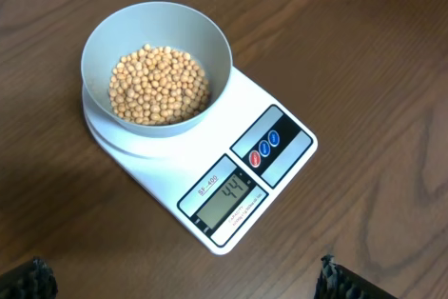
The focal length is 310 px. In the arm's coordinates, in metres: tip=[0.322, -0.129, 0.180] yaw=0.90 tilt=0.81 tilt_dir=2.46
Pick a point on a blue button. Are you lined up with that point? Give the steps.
Blue button: at (273, 134)
Where the gripper would land if lowered straight down: (182, 285)
Offset right in the picture: about 0.086 m
Offset up in the picture: about 0.138 m
Picture right, in the arm's axes = (cos(yaw), sin(yaw)) = (cos(0.90), sin(0.90)) = (0.622, 0.783)
Picture up, in the arm's axes = (-sin(yaw), cos(yaw)) = (-0.783, 0.622)
Move = offset right * picture right + offset up * picture up = 0.086 * (0.622, 0.783) + 0.138 * (-0.783, 0.622) = (-0.055, 0.153) m
Target = tip + move = (0.322, -0.129) + (-0.055, 0.153) = (0.267, 0.024) m
Distance to move = sqrt((-0.055)^2 + 0.153^2) = 0.163 m
Lined up (within 0.02 m)? 0.163 >= 0.02, so no
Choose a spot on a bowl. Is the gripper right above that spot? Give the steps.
Bowl: at (163, 24)
Where the gripper would land if lowered straight down: (182, 285)
Offset right in the picture: about -0.022 m
Offset up in the picture: about 0.221 m
Picture right, in the arm's axes = (cos(yaw), sin(yaw)) = (cos(0.90), sin(0.90)) = (0.622, 0.783)
Picture up, in the arm's axes = (-sin(yaw), cos(yaw)) = (-0.783, 0.622)
Move = offset right * picture right + offset up * picture up = -0.022 * (0.622, 0.783) + 0.221 * (-0.783, 0.622) = (-0.187, 0.120) m
Target = tip + move = (0.322, -0.129) + (-0.187, 0.120) = (0.135, -0.009) m
Distance to move = sqrt((-0.187)^2 + 0.120^2) = 0.222 m
Lined up (within 0.02 m)? 0.222 >= 0.02, so no
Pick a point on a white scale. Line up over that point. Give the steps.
White scale: at (216, 171)
Where the gripper would land if lowered straight down: (182, 285)
Offset right in the picture: about 0.028 m
Offset up in the picture: about 0.098 m
Picture right, in the arm's axes = (cos(yaw), sin(yaw)) = (cos(0.90), sin(0.90)) = (0.622, 0.783)
Picture up, in the arm's axes = (-sin(yaw), cos(yaw)) = (-0.783, 0.622)
Move = offset right * picture right + offset up * picture up = 0.028 * (0.622, 0.783) + 0.098 * (-0.783, 0.622) = (-0.059, 0.083) m
Target = tip + move = (0.322, -0.129) + (-0.059, 0.083) = (0.263, -0.046) m
Distance to move = sqrt((-0.059)^2 + 0.083^2) = 0.102 m
Lined up before the move (within 0.02 m)? 0.102 >= 0.02, so no
